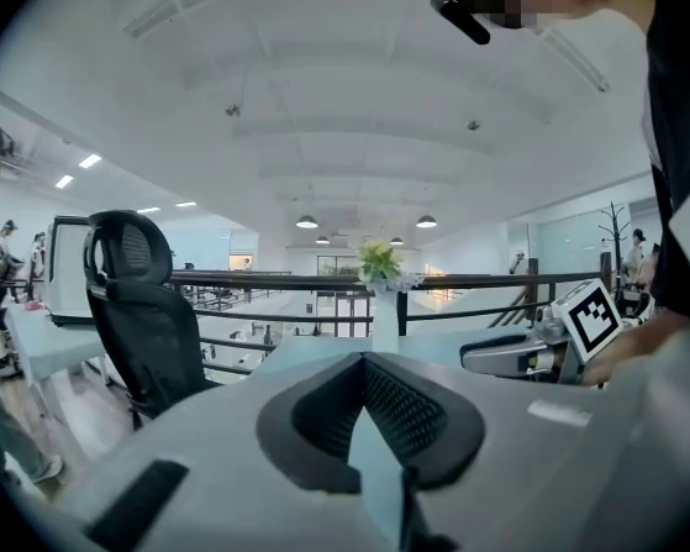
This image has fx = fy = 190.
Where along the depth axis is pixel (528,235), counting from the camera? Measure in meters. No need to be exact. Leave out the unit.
3.5

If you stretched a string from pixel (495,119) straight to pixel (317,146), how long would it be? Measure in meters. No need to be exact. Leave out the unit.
3.4

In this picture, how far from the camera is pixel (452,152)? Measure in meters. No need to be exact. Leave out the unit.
3.1

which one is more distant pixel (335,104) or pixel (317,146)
pixel (317,146)

